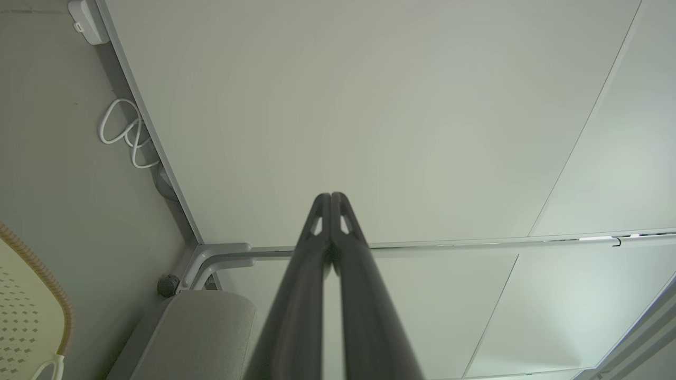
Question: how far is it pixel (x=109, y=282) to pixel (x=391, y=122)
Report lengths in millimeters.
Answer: The distance from pixel (x=109, y=282) to pixel (x=391, y=122) is 804 mm.

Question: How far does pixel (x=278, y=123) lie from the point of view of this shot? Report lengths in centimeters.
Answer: Pixel (x=278, y=123) has a depth from the camera of 68 cm.

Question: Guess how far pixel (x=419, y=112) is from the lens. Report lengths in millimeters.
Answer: Seen from the camera, pixel (x=419, y=112) lies at a depth of 669 mm.

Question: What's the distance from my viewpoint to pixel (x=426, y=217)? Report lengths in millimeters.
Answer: Seen from the camera, pixel (x=426, y=217) lies at a depth of 856 mm.

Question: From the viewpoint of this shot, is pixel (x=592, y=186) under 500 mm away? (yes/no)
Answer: No.

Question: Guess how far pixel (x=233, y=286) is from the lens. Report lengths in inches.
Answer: Looking through the camera, pixel (x=233, y=286) is about 41 in away.

